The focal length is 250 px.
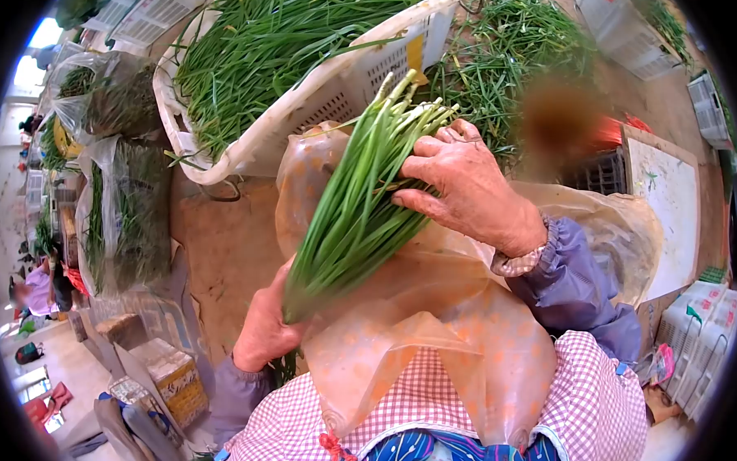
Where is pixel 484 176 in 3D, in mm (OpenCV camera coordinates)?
(97, -45, 192)

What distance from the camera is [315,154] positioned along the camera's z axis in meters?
0.270

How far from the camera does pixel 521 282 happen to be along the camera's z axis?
0.211 metres

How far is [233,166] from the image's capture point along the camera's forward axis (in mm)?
362

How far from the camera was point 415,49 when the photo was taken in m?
0.441

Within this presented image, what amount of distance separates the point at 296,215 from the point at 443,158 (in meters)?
0.182

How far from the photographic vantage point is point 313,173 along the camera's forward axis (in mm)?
271

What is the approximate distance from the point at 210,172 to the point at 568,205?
615mm

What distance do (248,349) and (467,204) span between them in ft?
0.914

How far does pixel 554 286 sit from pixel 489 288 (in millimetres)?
81

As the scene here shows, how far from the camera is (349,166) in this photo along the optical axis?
237 millimetres

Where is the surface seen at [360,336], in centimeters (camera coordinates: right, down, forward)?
(-0.7, 9.5, 21.4)

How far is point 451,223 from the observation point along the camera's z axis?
21.5 cm

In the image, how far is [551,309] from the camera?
0.195 meters

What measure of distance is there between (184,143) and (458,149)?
0.494 m

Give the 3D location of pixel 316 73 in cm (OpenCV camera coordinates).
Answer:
(-7.8, -23.6, 31.9)

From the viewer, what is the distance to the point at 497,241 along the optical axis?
197 mm
